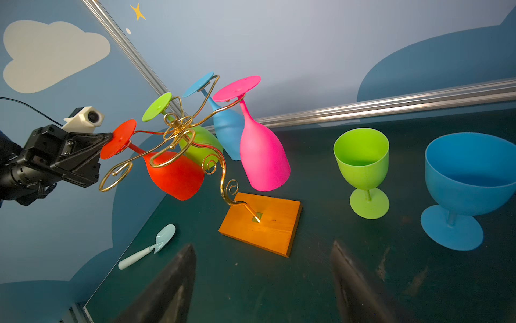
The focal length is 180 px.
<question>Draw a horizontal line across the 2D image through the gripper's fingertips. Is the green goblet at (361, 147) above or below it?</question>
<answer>above</answer>
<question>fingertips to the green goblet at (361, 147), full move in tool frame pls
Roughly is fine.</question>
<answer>20 cm right, 7 cm down and 25 cm forward</answer>
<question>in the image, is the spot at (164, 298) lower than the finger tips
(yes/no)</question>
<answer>yes</answer>
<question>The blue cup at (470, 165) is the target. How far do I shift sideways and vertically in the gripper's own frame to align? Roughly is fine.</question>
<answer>30 cm right and 5 cm down</answer>
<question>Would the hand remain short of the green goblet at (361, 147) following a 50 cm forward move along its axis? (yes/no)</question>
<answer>no</answer>
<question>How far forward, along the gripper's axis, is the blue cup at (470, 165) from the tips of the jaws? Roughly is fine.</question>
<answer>roughly 15 cm</answer>
